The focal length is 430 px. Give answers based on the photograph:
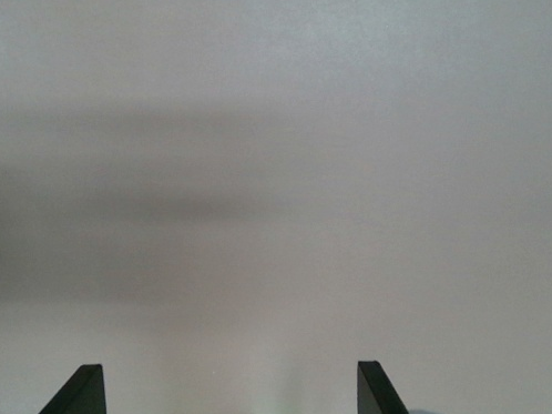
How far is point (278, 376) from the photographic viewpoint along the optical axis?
25.49 inches

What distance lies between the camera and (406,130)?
0.533 meters

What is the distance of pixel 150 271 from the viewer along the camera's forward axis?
591 mm

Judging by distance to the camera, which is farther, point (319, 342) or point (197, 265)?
point (319, 342)

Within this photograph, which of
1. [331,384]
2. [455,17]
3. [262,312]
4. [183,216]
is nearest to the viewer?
[455,17]

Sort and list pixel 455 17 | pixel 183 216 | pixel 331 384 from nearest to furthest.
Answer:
pixel 455 17
pixel 183 216
pixel 331 384

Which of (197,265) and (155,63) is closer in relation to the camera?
(155,63)

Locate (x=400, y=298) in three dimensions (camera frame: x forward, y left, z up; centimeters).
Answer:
(60.6, -17.5, -12.8)

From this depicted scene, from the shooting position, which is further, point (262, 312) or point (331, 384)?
point (331, 384)

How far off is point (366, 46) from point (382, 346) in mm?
416

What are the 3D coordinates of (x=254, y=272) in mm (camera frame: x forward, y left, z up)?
(592, 30, -90)

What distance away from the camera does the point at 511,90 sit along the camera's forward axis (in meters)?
0.519

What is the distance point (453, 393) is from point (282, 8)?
0.600 m

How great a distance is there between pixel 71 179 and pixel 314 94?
329 mm

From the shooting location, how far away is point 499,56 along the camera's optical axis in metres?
0.507

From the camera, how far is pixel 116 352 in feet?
2.076

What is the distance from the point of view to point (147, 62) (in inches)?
19.88

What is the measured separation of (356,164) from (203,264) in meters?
0.245

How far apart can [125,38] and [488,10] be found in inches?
16.36

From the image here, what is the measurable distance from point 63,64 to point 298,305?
43.5 cm

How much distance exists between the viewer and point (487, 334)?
625 millimetres

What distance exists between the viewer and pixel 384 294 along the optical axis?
0.604m

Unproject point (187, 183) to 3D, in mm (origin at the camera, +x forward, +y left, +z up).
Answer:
(551, 114, 30)
